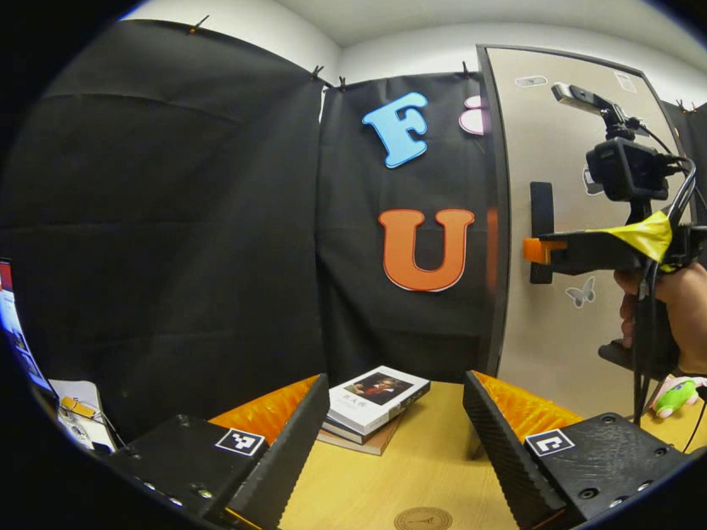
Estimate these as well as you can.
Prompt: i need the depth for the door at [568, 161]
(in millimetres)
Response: That's 279 millimetres.

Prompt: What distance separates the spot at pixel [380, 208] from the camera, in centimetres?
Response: Looks like 90.2 centimetres.

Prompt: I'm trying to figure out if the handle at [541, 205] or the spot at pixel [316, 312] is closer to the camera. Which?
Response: The handle at [541, 205], it seems.

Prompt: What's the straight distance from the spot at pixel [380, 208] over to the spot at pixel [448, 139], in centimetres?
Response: Around 37.4 centimetres, point to point.

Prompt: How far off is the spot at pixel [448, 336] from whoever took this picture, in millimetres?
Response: Roughly 776 millimetres from the viewpoint.

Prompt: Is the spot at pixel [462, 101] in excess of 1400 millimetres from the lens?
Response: no

